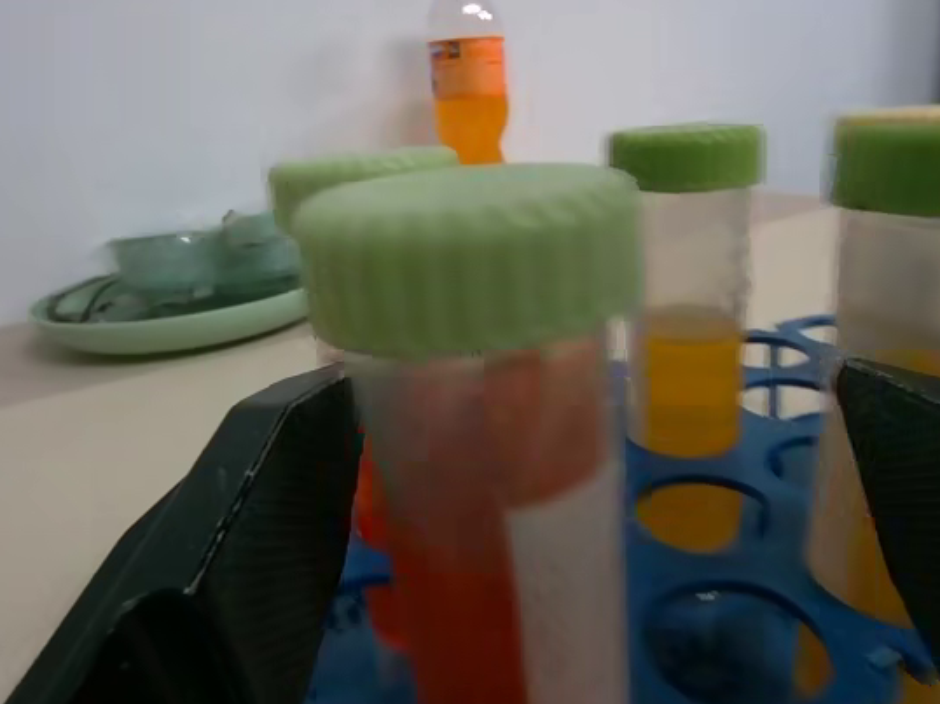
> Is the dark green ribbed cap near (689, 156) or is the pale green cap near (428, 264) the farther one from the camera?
dark green ribbed cap
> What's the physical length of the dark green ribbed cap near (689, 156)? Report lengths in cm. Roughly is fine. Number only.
4
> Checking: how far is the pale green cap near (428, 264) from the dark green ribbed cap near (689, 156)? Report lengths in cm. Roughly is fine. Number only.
10
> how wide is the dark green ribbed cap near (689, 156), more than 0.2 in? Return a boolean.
true
